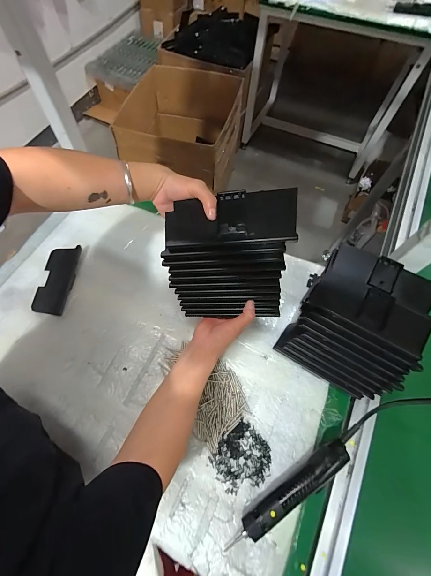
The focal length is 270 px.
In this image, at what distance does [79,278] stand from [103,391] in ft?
0.85

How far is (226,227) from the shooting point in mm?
361

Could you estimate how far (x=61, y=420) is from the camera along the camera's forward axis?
18.30 inches

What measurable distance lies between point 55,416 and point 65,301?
0.744 ft

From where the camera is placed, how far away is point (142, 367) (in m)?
0.51

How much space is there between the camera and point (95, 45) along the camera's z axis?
6.346 feet

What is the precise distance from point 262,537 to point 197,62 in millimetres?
1992

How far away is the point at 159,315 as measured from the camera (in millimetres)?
563

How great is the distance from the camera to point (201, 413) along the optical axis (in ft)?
1.57

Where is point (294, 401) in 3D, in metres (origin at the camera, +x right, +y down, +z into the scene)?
(0.143, 0.209, 0.503)

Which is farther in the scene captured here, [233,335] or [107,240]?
[107,240]

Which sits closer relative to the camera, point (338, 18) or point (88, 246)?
point (88, 246)

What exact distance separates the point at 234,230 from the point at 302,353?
0.27 meters

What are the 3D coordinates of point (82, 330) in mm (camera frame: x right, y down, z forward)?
(-277, 89, 537)

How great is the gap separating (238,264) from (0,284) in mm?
549

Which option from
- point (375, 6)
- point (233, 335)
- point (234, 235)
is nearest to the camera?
point (234, 235)

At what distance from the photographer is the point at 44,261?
1.964 ft

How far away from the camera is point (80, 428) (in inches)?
18.05

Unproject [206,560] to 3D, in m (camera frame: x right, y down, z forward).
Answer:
(-0.014, 0.406, 0.395)

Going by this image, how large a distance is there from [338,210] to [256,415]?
1627 millimetres

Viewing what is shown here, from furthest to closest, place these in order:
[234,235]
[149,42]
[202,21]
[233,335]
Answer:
[149,42] > [202,21] > [233,335] > [234,235]

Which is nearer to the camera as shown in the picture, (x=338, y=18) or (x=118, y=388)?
(x=118, y=388)

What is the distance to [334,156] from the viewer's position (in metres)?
1.94
